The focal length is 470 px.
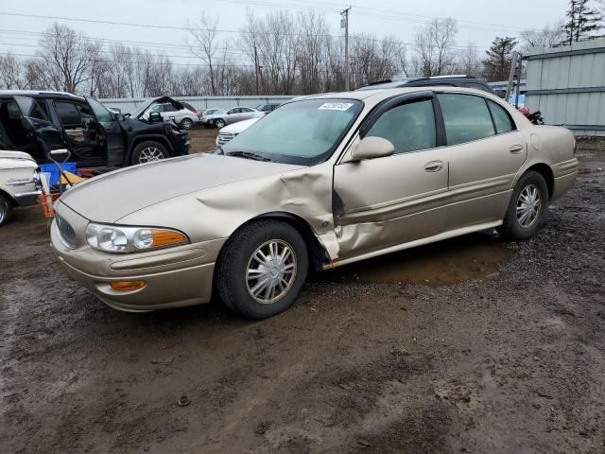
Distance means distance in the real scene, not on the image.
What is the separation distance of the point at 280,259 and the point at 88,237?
48.7 inches

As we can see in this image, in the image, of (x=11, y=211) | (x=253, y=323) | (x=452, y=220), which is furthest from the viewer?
(x=11, y=211)

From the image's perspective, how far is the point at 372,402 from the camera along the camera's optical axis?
8.03 feet

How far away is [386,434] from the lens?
7.27ft

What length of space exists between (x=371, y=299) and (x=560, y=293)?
4.73 feet

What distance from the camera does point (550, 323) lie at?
126 inches

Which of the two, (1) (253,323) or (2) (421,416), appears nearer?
(2) (421,416)

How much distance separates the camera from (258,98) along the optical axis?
4556 centimetres

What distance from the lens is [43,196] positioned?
5742mm

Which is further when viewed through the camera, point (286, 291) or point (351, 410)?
point (286, 291)

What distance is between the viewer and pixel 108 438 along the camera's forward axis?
2.26 metres

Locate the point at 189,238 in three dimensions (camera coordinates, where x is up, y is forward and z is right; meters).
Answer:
(-0.07, 2.90, -0.69)

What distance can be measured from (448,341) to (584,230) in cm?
306

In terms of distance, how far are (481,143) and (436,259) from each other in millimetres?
1132

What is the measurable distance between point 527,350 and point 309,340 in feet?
4.39

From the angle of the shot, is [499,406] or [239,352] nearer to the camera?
[499,406]

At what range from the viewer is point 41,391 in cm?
268

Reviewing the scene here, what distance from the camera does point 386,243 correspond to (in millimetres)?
3814

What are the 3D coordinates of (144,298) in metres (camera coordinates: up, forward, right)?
(-0.44, 2.89, -0.97)

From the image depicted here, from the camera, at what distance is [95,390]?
267 centimetres

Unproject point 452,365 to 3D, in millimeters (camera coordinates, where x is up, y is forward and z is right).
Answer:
(-802, 2750, 868)

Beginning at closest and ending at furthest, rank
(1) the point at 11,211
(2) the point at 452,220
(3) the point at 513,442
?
1. (3) the point at 513,442
2. (2) the point at 452,220
3. (1) the point at 11,211

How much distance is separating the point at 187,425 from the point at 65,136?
7.88 m
